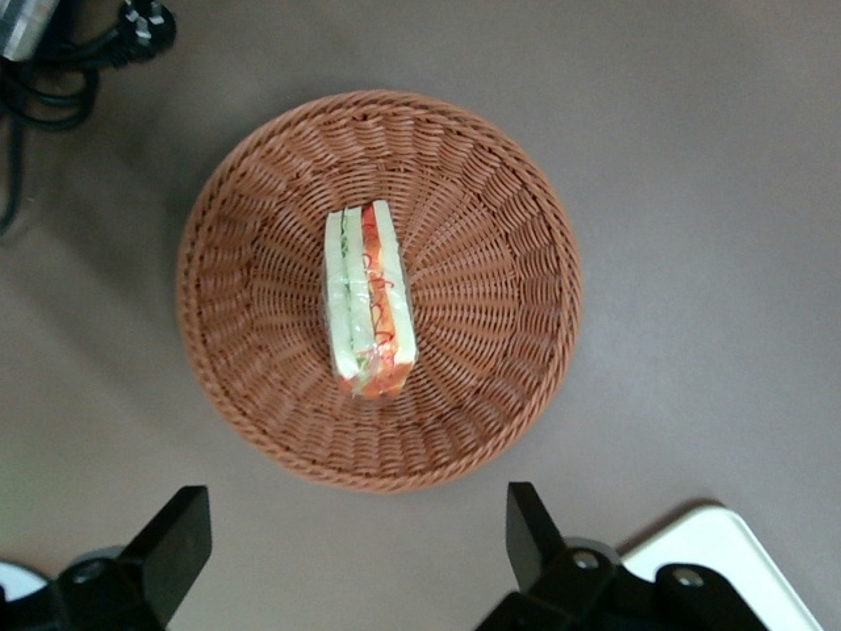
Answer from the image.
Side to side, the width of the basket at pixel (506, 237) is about 290 mm.
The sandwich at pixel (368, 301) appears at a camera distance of 325 mm.
